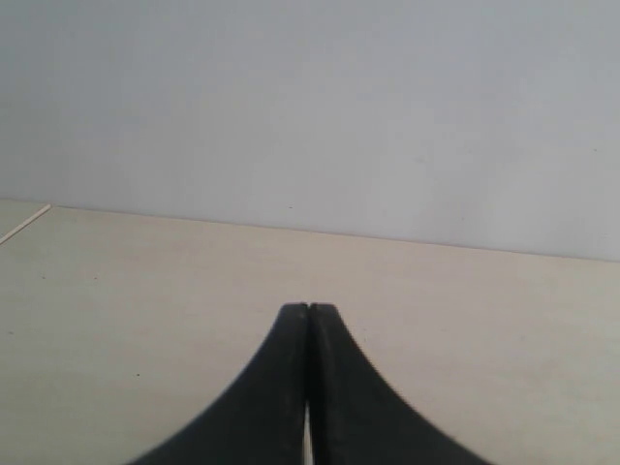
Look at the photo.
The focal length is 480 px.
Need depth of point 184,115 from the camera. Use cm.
approx. 62.7 cm
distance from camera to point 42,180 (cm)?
approx. 69.0 cm
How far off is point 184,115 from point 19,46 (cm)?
approx. 21.5 cm
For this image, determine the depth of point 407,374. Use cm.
approx. 43.7 cm
